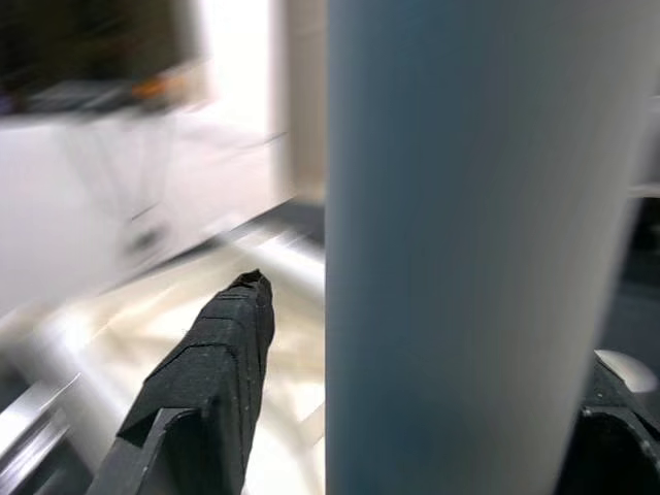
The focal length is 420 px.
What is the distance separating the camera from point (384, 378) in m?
0.061

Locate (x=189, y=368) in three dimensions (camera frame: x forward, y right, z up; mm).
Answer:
(68, -24, -21)

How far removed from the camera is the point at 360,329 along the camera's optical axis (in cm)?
6.1

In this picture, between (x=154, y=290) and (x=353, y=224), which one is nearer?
(x=353, y=224)

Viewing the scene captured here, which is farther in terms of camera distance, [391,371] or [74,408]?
[74,408]

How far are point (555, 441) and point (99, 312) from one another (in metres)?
0.551

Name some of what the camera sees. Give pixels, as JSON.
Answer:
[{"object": "leg", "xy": [464, 249]}]

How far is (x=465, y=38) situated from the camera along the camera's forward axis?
4.5cm

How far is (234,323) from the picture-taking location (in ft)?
0.261

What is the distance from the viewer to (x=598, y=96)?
4.8 centimetres

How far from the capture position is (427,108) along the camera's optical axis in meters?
0.048

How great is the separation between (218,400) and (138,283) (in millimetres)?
569

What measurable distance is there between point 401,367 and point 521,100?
3.8cm

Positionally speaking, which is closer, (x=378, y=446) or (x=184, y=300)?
(x=378, y=446)

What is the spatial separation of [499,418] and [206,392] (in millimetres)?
43

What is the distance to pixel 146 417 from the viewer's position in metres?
0.061

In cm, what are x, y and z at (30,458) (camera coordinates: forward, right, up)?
(28.9, -21.0, -15.2)

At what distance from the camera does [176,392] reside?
2.52 inches
